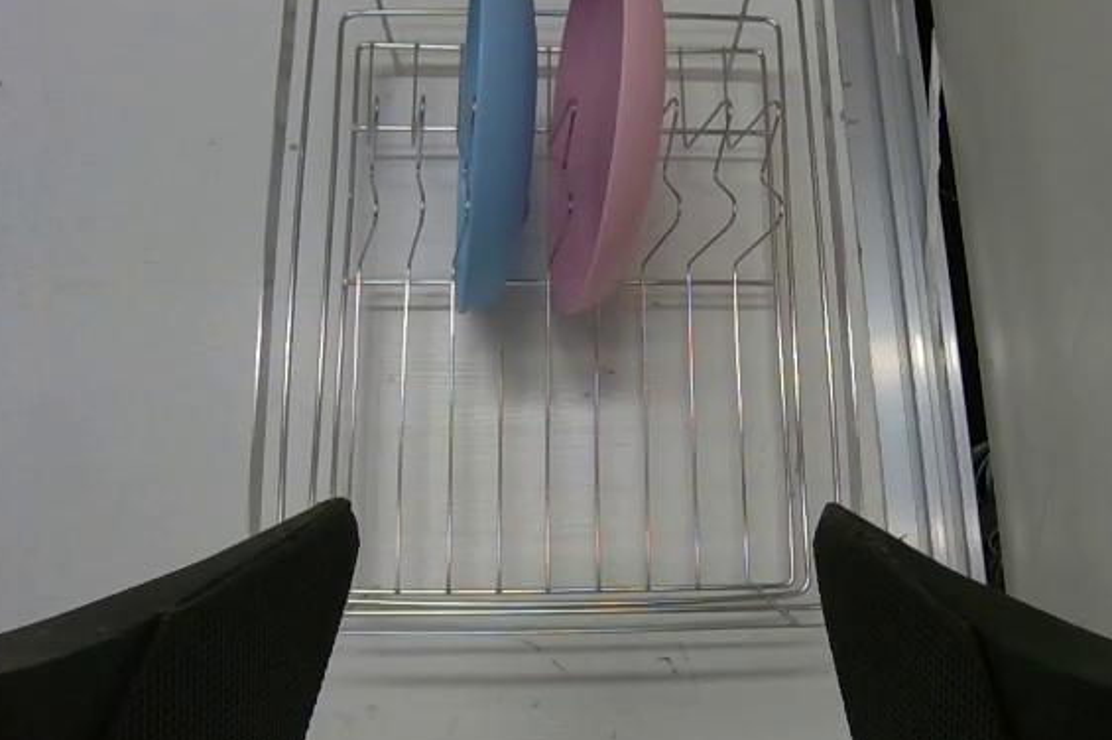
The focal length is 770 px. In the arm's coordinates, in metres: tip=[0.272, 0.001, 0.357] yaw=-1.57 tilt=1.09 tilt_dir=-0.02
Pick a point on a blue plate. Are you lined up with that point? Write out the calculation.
Blue plate: at (500, 71)
Going straight down, the gripper lands at: (589, 567)
Error right in the image ≈ -0.039 m
Error up in the image ≈ 0.196 m
Image right, in the arm's axes = (cos(yaw), sin(yaw)) = (cos(-1.57), sin(-1.57)) = (0.001, -1.000)
Image up, in the arm's axes = (-sin(yaw), cos(yaw)) = (1.000, 0.001)
Move = error right × image right + error up × image up = -0.039 × (0.001, -1.000) + 0.196 × (1.000, 0.001) = (0.196, 0.039) m
Target = tip + move = (0.272, 0.001) + (0.196, 0.039) = (0.468, 0.040) m
Length of the move = √(0.196² + 0.039²) = 0.200 m
Lined up (within 0.02 m)? 0.200 ≥ 0.02, so no
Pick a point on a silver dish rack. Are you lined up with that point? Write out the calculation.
Silver dish rack: at (626, 465)
Going straight down, the gripper lands at: (589, 567)
Error right in the image ≈ 0.023 m
Error up in the image ≈ 0.064 m
Image right, in the arm's axes = (cos(yaw), sin(yaw)) = (cos(-1.57), sin(-1.57)) = (0.001, -1.000)
Image up, in the arm's axes = (-sin(yaw), cos(yaw)) = (1.000, 0.001)
Move = error right × image right + error up × image up = 0.023 × (0.001, -1.000) + 0.064 × (1.000, 0.001) = (0.064, -0.023) m
Target = tip + move = (0.272, 0.001) + (0.064, -0.023) = (0.336, -0.022) m
Length of the move = √(0.064² + (-0.023)²) = 0.068 m
Lined up (within 0.02 m)? 0.068 ≥ 0.02, so no
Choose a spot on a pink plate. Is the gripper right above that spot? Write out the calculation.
Pink plate: at (587, 156)
Going straight down, the gripper lands at: (589, 567)
Error right in the image ≈ -0.004 m
Error up in the image ≈ 0.231 m
Image right, in the arm's axes = (cos(yaw), sin(yaw)) = (cos(-1.57), sin(-1.57)) = (0.001, -1.000)
Image up, in the arm's axes = (-sin(yaw), cos(yaw)) = (1.000, 0.001)
Move = error right × image right + error up × image up = -0.004 × (0.001, -1.000) + 0.231 × (1.000, 0.001) = (0.231, 0.004) m
Target = tip + move = (0.272, 0.001) + (0.231, 0.004) = (0.503, 0.005) m
Length of the move = √(0.231² + 0.004²) = 0.231 m
Lined up (within 0.02 m)? 0.231 ≥ 0.02, so no
